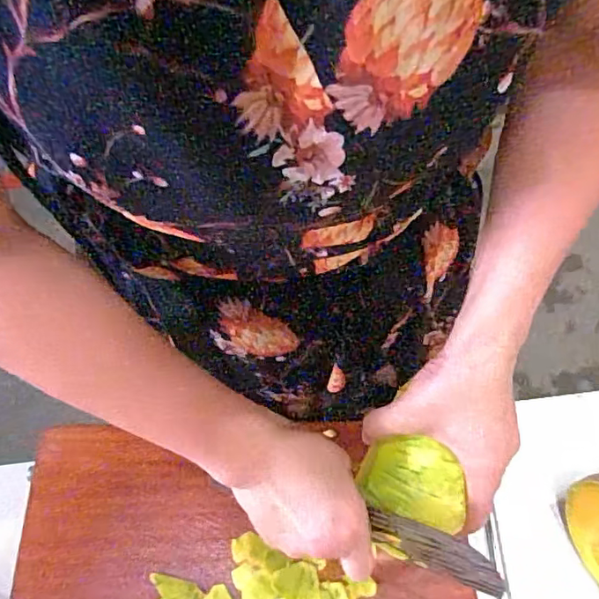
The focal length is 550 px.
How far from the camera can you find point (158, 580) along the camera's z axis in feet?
1.450

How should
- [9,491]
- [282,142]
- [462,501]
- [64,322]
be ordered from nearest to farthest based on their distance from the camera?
[282,142]
[64,322]
[462,501]
[9,491]

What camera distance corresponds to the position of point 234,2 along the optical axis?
0.552ft

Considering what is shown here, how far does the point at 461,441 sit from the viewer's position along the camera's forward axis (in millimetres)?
377

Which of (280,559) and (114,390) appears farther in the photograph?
(280,559)

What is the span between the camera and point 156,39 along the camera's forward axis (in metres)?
0.164

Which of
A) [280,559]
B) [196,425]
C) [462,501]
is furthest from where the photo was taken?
[280,559]

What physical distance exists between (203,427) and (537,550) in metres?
0.408

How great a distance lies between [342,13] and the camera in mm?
169

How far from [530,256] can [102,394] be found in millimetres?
277

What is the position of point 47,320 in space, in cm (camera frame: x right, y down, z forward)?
(-14.2, 1.2, 30.1)

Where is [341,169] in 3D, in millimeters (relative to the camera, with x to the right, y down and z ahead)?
(15, -48, 208)

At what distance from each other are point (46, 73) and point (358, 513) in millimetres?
306

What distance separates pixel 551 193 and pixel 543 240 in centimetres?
2.8

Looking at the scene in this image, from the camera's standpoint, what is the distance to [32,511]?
47.4 cm

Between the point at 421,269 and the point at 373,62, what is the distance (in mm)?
275

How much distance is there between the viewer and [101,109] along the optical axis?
17.6cm

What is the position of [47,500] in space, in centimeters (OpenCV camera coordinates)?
(-23.1, 18.5, 48.0)

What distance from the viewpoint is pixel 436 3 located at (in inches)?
6.50

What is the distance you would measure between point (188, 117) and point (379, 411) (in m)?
0.278

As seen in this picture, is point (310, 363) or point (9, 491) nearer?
point (310, 363)

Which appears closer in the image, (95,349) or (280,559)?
(95,349)

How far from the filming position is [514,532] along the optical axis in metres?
0.565
